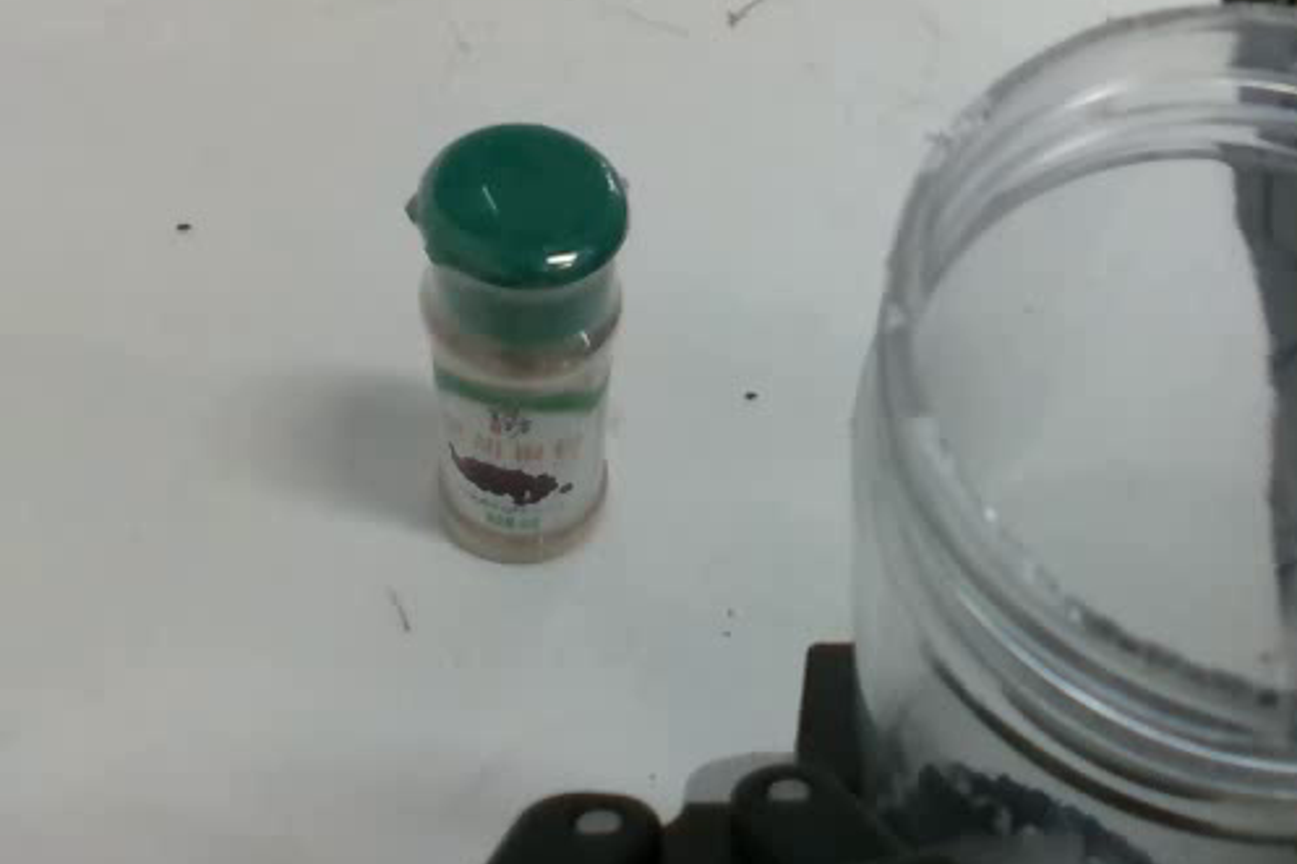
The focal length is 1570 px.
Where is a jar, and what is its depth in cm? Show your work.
Position in the image: (518, 210)
Edge pixels: (431, 343), (611, 343)
Size in the image = 611 - 431 = 180 px
Actual size: about 3.4 cm
Depth = focal length * actual size / size in the image = 1570 * 3.4 / 180 = 29.7 cm
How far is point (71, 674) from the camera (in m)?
0.335
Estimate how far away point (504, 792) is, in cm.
33.6
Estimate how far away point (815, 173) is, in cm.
43.5
